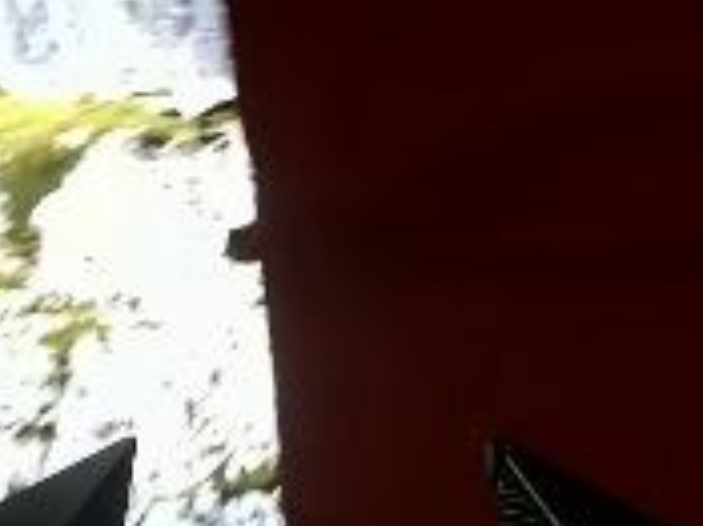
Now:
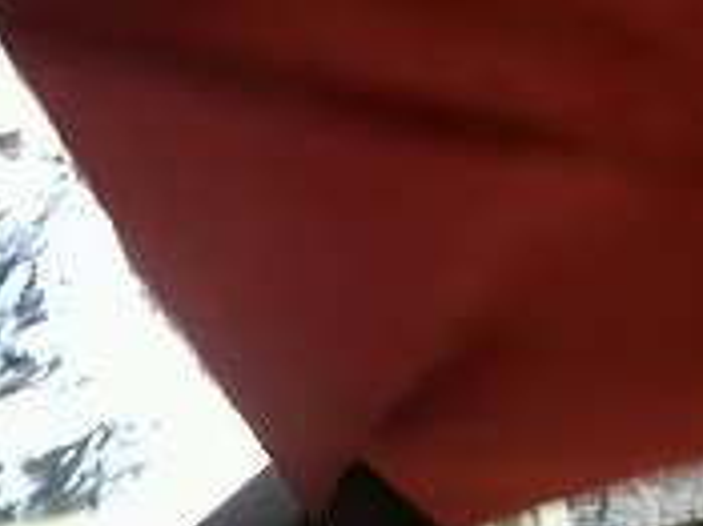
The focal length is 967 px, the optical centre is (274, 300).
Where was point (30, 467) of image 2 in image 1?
out of view
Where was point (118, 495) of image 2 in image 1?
out of view
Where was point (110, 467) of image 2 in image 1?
out of view
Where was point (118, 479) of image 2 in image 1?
out of view
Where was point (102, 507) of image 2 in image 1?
out of view
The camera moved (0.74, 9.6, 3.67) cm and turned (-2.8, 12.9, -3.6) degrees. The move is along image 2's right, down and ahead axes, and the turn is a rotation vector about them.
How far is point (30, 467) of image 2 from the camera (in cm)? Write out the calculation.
Same point in image 1: out of view, so can't triangulate
Depth ≈ 31.9 cm
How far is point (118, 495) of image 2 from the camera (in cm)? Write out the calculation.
Same point in image 1: out of view, so can't triangulate
Depth ≈ 33.1 cm
